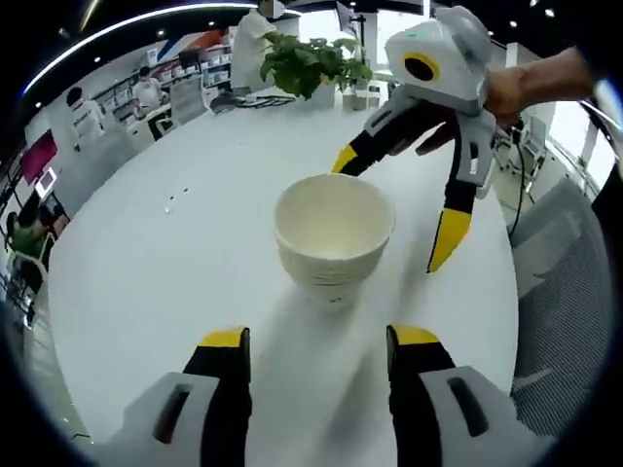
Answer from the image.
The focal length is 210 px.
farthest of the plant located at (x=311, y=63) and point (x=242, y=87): point (x=242, y=87)
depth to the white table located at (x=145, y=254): 9.5 in
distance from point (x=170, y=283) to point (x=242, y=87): 52.8 in
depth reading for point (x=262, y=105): 28.8 in
